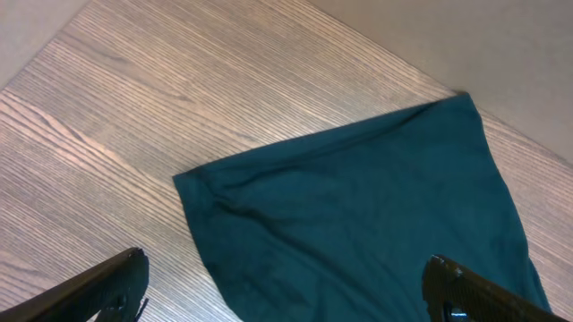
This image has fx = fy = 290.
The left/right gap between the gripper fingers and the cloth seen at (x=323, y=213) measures 2.0 inches to the right.
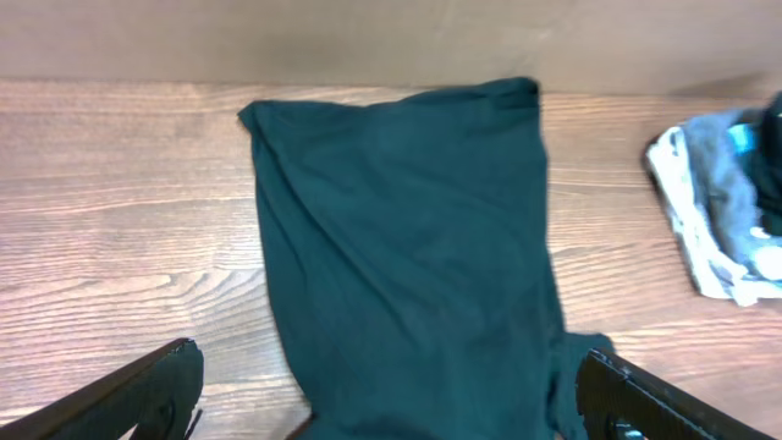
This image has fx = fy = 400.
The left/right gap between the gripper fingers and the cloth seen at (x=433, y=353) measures 2.0 inches to the right.
